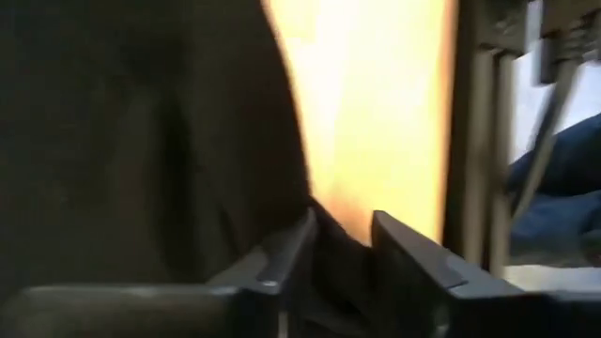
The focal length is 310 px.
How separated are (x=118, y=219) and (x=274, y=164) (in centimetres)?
7.0

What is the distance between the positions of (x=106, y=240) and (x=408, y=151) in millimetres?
125

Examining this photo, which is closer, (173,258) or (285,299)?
(285,299)

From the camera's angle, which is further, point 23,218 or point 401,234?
point 23,218

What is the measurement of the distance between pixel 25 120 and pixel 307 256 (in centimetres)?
12.0

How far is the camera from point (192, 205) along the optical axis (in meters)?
0.129

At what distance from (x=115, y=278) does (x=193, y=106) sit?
7.5cm

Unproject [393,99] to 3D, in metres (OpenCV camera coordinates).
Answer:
(0.035, -0.028, 0.118)

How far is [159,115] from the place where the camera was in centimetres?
12.8

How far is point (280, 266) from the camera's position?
0.066 metres

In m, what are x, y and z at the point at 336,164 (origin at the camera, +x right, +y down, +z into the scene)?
(0.012, -0.003, 0.110)

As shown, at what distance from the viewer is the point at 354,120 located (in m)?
0.113

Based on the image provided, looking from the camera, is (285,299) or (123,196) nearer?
(285,299)

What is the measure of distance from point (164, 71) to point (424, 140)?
110 mm

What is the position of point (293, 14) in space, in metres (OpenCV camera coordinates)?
(-0.003, -0.057, 0.109)

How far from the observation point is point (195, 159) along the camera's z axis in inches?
4.98

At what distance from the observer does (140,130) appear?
0.128 metres

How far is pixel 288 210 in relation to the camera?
112mm

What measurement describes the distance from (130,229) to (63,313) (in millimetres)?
98

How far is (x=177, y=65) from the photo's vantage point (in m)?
0.124

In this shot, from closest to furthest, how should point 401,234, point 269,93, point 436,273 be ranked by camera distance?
point 436,273
point 401,234
point 269,93

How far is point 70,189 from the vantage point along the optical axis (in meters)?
0.120

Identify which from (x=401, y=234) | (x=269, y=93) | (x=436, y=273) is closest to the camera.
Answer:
(x=436, y=273)
